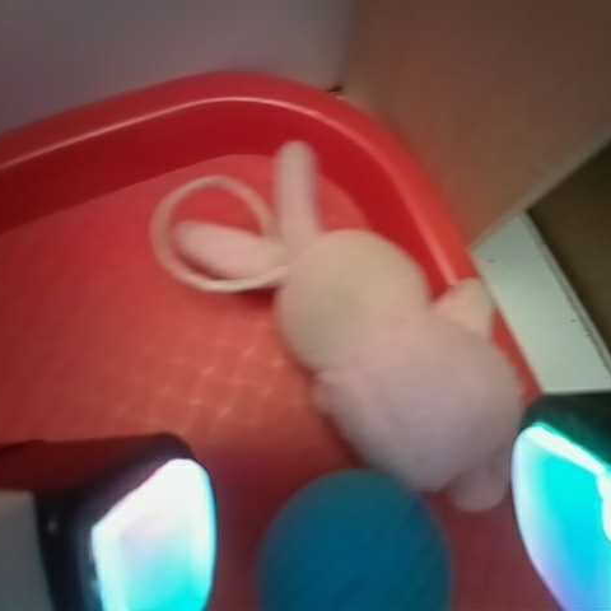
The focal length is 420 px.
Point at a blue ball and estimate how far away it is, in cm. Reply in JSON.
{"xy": [357, 544], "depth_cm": 7.3}
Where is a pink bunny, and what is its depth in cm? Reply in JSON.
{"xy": [416, 385], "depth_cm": 8.4}
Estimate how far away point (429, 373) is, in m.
0.085
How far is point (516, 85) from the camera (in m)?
0.080
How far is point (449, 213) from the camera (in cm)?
11.1
